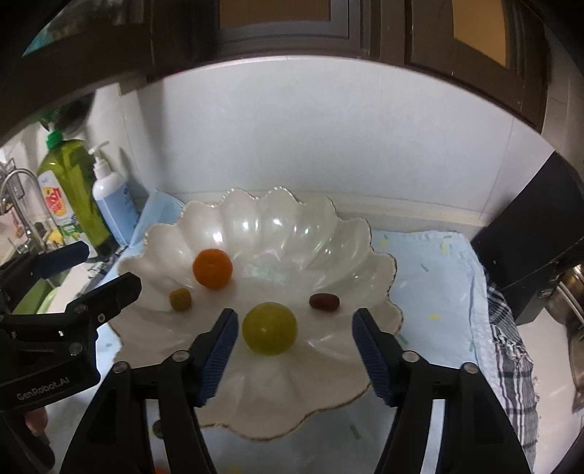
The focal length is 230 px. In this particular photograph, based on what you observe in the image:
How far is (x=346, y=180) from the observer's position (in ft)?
0.969

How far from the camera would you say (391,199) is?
30.8 centimetres

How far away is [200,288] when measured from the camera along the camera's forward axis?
252mm

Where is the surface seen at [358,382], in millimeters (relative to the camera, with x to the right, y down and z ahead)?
(42, 87, 126)

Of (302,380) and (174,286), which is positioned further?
(174,286)

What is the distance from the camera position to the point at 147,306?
20.5cm

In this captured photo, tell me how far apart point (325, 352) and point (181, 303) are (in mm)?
158

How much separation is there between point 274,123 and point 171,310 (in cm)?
25.5

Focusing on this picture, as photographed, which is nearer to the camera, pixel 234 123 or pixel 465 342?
pixel 465 342

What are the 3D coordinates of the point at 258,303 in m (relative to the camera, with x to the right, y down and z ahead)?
(-0.041, 0.058, 0.243)

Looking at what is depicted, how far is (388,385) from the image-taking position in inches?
2.61

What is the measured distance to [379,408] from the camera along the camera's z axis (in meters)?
0.158

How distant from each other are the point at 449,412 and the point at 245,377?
0.172 metres

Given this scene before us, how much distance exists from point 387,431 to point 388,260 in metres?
0.164

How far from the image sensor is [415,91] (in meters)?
0.193

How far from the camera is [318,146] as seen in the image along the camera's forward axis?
0.265 m

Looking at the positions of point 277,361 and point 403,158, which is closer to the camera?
point 277,361

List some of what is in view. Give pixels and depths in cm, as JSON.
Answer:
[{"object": "orange", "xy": [212, 269], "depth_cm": 23.7}, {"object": "dark red date", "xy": [324, 302], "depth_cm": 22.7}, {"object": "scalloped bowl", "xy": [380, 263], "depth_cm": 20.8}, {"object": "large yellow-green fruit", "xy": [269, 325], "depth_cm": 17.9}, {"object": "small green fruit", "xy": [180, 299], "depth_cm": 22.0}]
